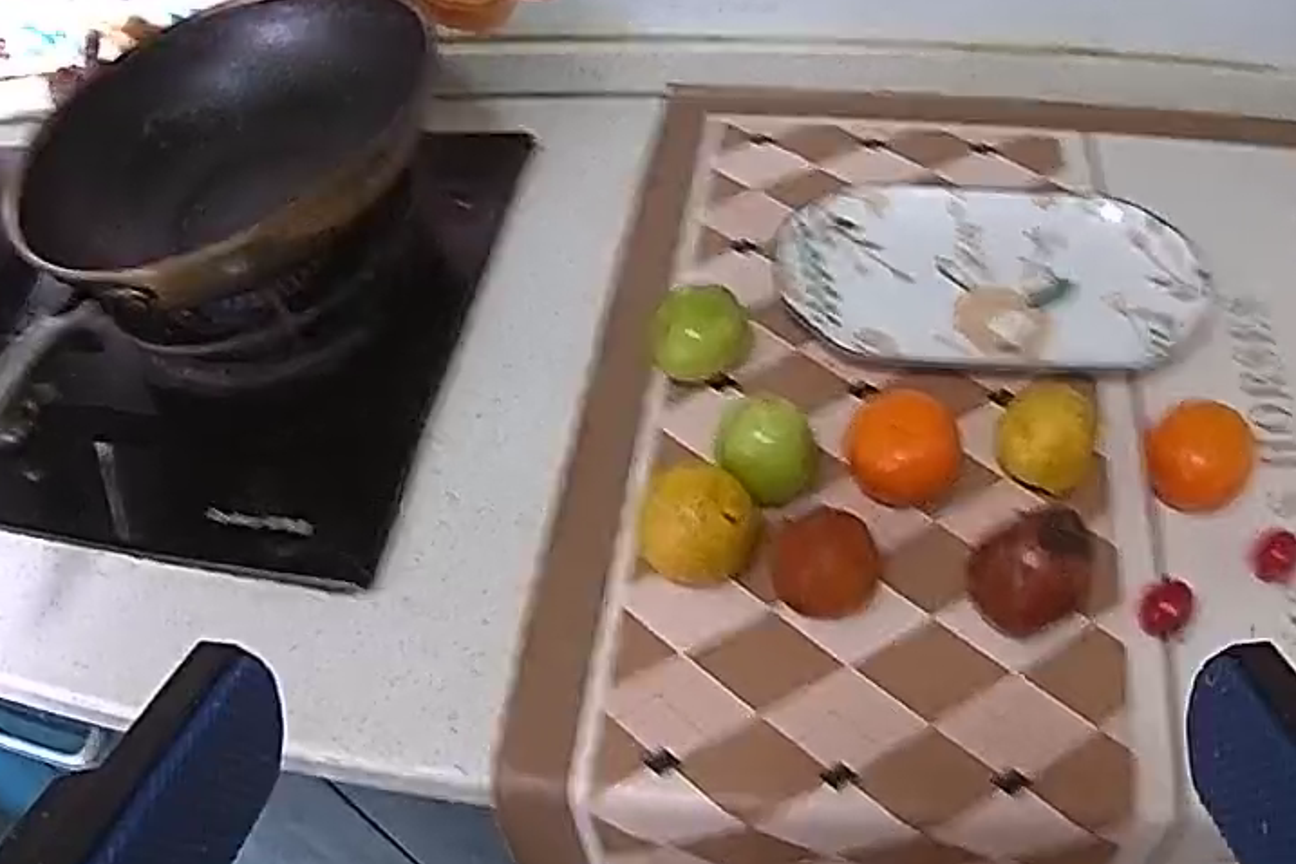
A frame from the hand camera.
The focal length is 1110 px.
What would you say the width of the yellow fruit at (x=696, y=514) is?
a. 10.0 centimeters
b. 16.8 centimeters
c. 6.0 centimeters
c.
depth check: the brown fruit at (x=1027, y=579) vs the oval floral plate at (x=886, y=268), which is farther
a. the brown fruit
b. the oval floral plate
b.
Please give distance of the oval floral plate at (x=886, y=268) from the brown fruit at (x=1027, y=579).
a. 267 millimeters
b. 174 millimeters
a.
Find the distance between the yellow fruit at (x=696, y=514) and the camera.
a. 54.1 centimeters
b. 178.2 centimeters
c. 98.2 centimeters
a.
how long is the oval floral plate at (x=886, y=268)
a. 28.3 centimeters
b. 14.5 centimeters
a.
